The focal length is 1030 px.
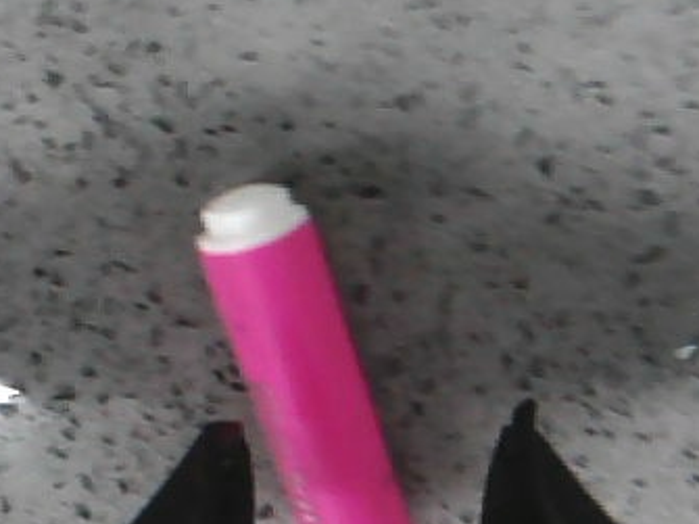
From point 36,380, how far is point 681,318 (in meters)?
0.096

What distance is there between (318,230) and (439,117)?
2.4 cm

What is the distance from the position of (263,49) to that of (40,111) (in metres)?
0.031

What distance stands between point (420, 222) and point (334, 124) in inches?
0.76

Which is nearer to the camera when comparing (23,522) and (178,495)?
(178,495)

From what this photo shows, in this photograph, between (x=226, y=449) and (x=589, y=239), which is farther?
(x=589, y=239)

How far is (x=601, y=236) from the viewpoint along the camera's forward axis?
15.4cm

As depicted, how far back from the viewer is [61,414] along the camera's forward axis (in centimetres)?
15.0

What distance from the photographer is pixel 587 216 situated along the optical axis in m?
0.153

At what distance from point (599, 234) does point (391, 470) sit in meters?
0.047

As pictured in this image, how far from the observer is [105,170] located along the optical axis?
14.3 centimetres

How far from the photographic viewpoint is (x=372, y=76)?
14.5 cm

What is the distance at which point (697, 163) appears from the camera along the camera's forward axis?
0.154 m

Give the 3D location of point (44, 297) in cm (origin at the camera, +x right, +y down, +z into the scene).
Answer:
(-4.3, 0.5, 14.6)

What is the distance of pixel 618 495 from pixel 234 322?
69 mm

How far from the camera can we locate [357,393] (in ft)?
0.473

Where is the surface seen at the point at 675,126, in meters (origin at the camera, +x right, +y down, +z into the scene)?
(0.049, -0.020, 0.152)

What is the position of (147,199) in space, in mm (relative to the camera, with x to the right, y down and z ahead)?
(-28, -9, 145)

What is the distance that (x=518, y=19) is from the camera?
5.74 inches

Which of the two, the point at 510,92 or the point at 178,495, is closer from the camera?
the point at 178,495

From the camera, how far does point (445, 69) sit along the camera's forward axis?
14.6 cm
